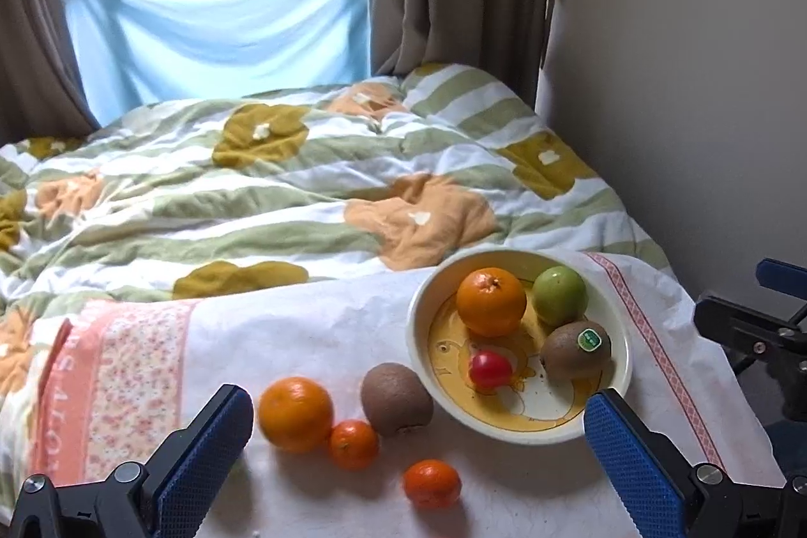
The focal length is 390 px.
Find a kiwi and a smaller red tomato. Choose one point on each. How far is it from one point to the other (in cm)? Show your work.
Kiwi: pixel (395, 398), depth ≈ 26.9 cm
Smaller red tomato: pixel (491, 369), depth ≈ 29.9 cm
Gap across the image ≈ 7.4 cm
Depth gap = 29.9 − 26.9 = 3.0 cm
Distance = √(gap across the image² + depth gap²) = √(7.4² + 3.0²) = 8.0 cm
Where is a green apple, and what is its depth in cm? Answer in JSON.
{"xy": [558, 291], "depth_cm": 32.7}
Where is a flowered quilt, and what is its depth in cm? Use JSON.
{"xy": [189, 199], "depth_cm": 71.2}
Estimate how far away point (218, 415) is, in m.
0.091
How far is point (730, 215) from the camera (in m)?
0.662
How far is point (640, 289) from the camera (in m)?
0.394
